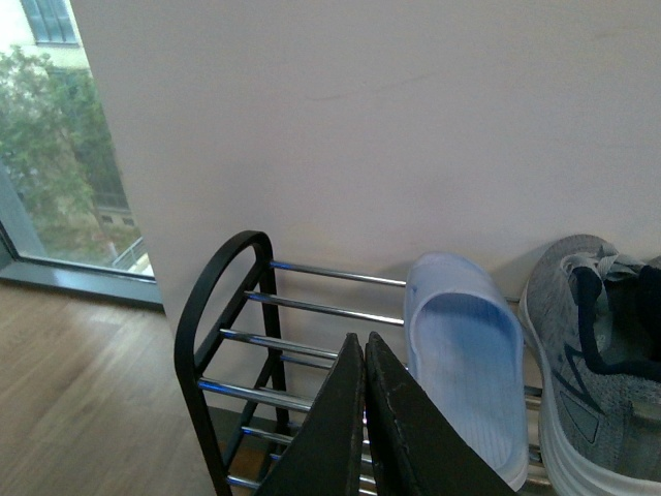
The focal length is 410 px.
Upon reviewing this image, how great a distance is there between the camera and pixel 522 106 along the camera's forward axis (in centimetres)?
37.2

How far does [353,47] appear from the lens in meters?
0.38

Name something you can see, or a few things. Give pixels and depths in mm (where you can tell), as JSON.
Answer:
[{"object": "shoe rack", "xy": [222, 311]}, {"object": "grey sneaker", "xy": [599, 362], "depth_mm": 234}]

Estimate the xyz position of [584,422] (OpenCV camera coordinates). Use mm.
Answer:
(147, 98, 237)

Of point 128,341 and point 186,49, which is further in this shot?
point 128,341

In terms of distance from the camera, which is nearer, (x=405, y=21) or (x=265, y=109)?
(x=405, y=21)

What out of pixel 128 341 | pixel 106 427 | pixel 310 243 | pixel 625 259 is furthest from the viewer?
pixel 128 341

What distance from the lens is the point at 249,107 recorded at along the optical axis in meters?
0.43

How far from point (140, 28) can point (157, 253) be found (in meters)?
0.29

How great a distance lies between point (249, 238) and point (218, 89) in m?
0.16

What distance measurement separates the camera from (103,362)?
107.0cm

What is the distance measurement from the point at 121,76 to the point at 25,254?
132.5cm

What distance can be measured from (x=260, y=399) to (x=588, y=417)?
0.23 m

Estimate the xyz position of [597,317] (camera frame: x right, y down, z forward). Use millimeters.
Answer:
(204, 50, 313)

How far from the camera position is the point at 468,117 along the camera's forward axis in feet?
1.27

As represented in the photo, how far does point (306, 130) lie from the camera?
429 mm

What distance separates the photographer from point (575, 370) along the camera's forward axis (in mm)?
251

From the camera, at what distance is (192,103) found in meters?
0.44
